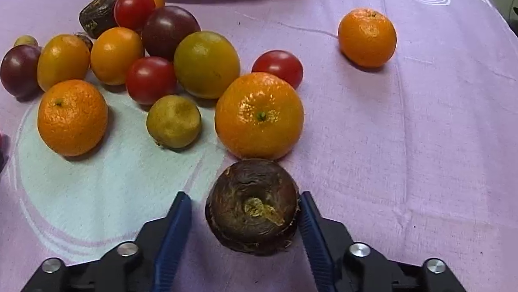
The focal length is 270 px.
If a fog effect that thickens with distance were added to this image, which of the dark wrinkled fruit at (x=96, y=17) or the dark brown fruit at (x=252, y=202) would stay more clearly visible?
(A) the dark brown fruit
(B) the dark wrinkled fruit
(A)
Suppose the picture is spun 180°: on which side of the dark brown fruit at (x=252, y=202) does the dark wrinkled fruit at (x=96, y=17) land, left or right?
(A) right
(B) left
(A)
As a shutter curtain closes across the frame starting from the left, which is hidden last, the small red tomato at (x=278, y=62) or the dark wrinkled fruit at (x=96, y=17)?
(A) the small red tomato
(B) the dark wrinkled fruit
(A)
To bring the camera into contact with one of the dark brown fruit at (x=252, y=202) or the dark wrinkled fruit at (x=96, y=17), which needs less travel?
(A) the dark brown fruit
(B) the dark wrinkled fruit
(A)
